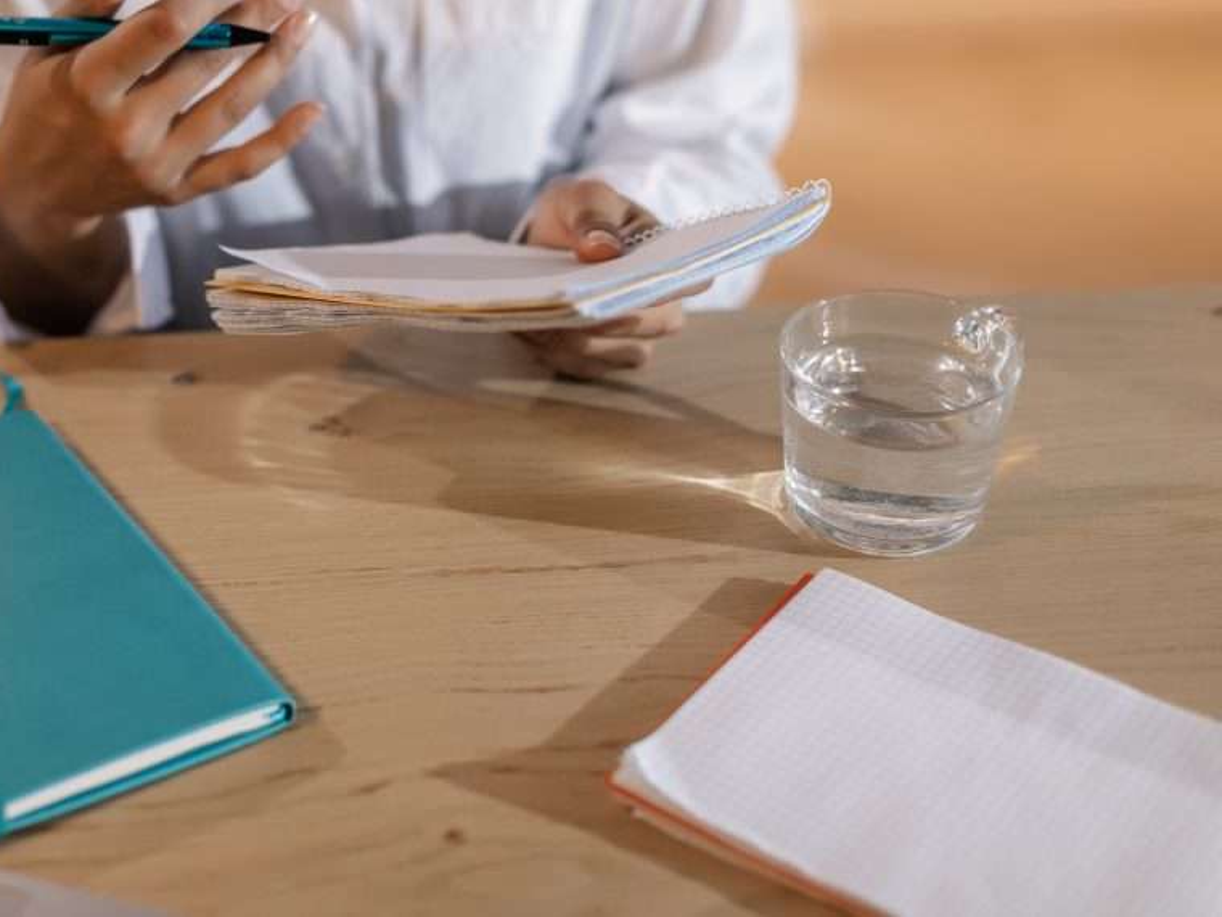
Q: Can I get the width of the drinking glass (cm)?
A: around 8.3 cm
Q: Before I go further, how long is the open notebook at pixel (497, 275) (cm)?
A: around 19.0 cm
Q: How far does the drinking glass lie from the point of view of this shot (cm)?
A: around 85.9 cm
